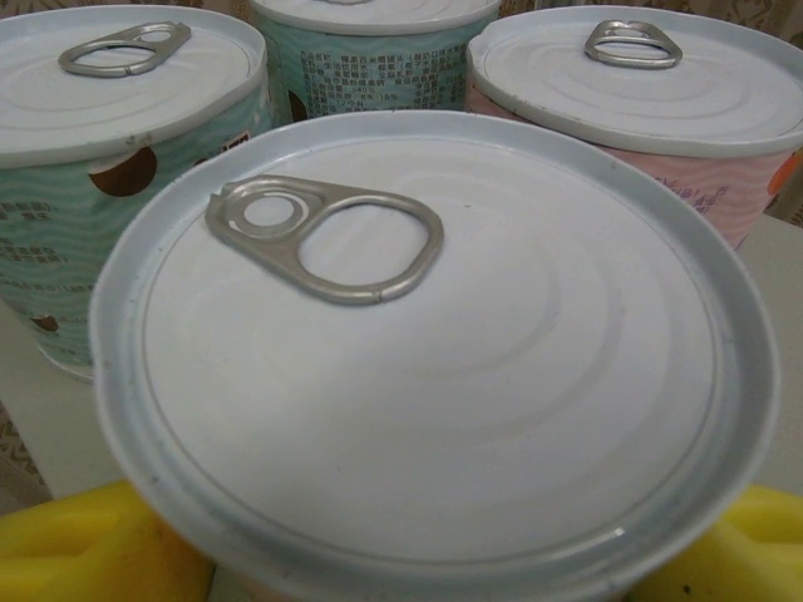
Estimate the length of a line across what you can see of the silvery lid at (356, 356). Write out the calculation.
Physical span ≈ 6.8 cm
Edges: (94, 356), (774, 356)
Span in pixels = 774 - 94 = 680 px
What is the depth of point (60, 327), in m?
0.104
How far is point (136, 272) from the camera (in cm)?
5.7
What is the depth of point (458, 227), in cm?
6.4
